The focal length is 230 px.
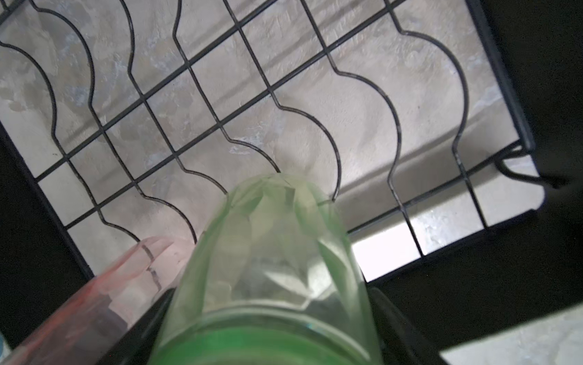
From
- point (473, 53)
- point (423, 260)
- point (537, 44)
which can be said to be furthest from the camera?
point (423, 260)

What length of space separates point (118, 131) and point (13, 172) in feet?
0.210

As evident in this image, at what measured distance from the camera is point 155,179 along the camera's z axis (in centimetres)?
15.5

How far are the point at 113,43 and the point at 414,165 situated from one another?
0.664 ft

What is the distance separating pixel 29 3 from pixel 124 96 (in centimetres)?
8.5

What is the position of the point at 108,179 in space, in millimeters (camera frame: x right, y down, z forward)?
(-133, -2, 157)

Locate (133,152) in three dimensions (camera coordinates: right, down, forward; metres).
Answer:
(-0.111, -0.019, 0.152)

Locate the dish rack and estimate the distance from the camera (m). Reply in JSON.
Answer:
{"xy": [270, 90], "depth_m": 0.137}

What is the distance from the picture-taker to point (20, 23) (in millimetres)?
137

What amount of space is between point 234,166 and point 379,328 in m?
0.112

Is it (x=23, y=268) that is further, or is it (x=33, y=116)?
(x=33, y=116)

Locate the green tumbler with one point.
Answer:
(268, 256)

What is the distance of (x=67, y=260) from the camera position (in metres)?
0.145

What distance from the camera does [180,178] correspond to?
0.505 ft

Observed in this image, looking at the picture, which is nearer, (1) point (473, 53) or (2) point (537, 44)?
(2) point (537, 44)

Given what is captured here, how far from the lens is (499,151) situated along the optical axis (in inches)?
5.40

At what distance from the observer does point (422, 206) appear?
0.149m

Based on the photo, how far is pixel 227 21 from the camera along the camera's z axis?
130 mm

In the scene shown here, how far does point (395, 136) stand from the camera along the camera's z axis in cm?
14.1

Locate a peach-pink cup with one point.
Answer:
(122,285)
